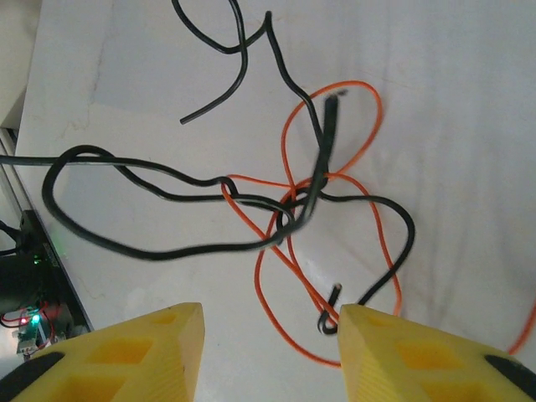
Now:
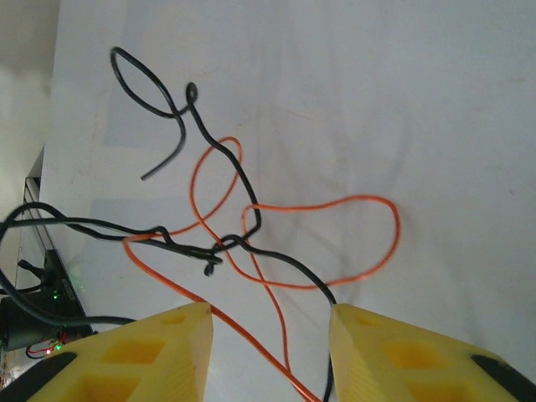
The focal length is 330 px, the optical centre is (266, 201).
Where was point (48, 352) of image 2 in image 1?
[24, 322]
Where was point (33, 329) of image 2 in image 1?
[8, 297]
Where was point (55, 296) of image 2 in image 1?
[36, 262]
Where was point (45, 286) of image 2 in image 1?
[22, 250]
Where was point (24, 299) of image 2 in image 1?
[1, 263]
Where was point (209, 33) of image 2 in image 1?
out of view
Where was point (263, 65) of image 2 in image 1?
[346, 18]
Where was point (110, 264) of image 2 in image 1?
[109, 232]
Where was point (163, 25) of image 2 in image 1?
out of view
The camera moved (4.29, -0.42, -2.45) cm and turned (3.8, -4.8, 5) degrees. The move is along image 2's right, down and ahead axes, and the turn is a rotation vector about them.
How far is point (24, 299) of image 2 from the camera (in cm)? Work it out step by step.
In image 1: (1, 263)
Lens distortion: small
Without the rotation = (1, 263) rotated by (-3.8, 4.8, -5) degrees = (47, 302)
Shift in x = 47 − 24 = 23 px
Pixels from centre = 47 − 266 = -219 px
Depth = (focal length × move right − pixels from centre × move ahead) / shift = (330 × 4.29 − (-219) × (-2.45)) / 23 = (1415.7 − 536.55) / 23 = 879.15 / 23 = 38.2 cm
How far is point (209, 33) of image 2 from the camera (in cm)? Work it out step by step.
In image 1: out of view, so can't triangulate
Depth by eye ≈ 20.5 cm
